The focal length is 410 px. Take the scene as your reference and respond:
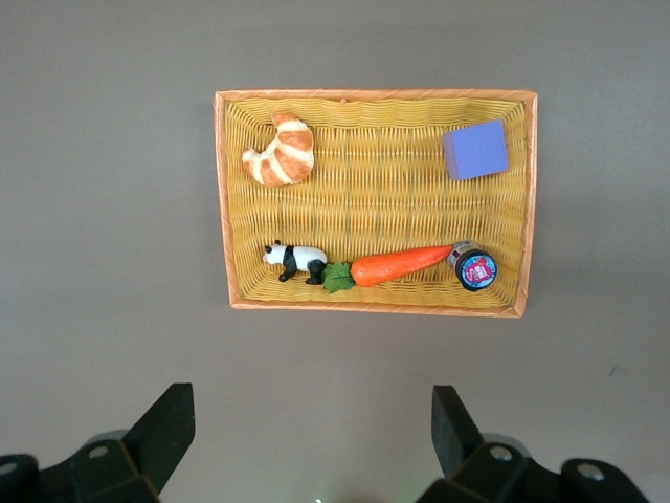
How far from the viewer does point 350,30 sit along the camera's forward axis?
53.7 centimetres

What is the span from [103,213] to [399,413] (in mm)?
547

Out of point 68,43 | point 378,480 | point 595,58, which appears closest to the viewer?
point 595,58

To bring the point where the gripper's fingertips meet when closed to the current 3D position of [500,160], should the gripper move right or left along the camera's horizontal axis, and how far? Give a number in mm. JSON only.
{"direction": "right", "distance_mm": 207}

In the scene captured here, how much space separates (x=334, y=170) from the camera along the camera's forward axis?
1.869 ft

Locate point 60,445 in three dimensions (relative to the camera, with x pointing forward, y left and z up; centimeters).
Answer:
(68.7, 47.5, -32.4)

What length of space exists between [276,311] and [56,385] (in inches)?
15.76

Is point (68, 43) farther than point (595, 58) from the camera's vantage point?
Yes

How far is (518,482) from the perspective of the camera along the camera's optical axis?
3.73 inches

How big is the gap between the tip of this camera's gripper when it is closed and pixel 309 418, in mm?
520

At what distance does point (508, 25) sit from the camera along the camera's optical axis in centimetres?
52.2

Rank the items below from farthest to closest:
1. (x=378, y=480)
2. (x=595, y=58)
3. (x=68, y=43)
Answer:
(x=378, y=480) > (x=68, y=43) > (x=595, y=58)

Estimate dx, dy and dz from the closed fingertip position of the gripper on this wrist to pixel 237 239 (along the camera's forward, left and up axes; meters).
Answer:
(0.389, 0.127, 0.085)

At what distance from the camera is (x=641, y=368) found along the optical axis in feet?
1.945

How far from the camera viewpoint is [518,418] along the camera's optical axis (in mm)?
621

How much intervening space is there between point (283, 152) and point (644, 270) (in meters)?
0.527

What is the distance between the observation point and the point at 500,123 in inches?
18.95

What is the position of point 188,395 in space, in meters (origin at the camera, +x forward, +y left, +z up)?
(0.147, 0.055, -0.051)

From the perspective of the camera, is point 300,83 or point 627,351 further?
point 627,351

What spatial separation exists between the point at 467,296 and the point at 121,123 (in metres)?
0.547

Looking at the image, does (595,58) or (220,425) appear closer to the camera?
(595,58)

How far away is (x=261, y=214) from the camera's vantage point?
585 millimetres

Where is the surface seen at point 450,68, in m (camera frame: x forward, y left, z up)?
(0.536, -0.149, 0.249)

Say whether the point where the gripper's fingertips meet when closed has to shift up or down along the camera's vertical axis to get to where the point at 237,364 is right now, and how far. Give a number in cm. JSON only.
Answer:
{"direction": "down", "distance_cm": 10.7}

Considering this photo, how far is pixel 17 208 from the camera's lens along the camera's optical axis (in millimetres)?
614

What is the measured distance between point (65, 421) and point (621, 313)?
2.938ft

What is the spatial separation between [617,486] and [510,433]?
2.018ft
